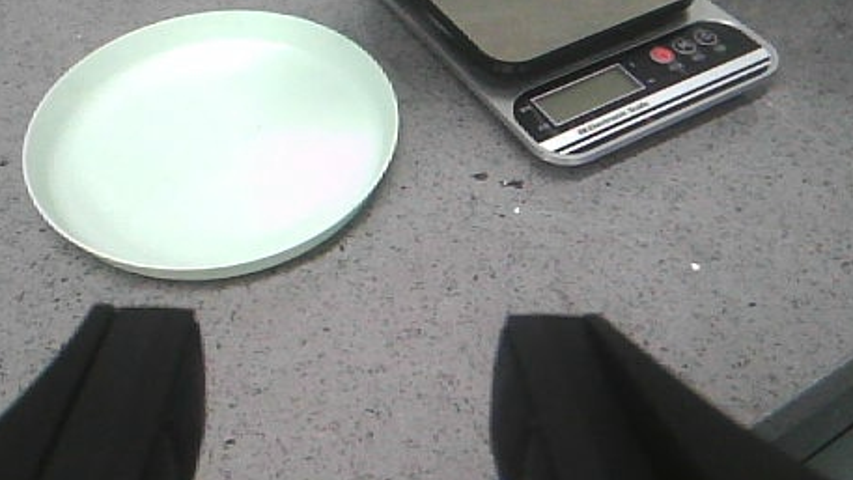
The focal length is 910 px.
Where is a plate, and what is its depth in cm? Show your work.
Pixel: (209, 144)
Edges: (25, 145), (394, 145)
Span in the image = 394 - 25 = 369 px
True span ≈ 17.8 cm
Depth = focal length · true span / span in the image = 910 · 17.8 / 369 = 43.9 cm
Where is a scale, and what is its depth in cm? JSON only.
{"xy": [583, 40], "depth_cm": 46.1}
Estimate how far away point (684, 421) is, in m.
0.085
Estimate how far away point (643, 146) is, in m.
0.455
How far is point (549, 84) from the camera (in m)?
0.455
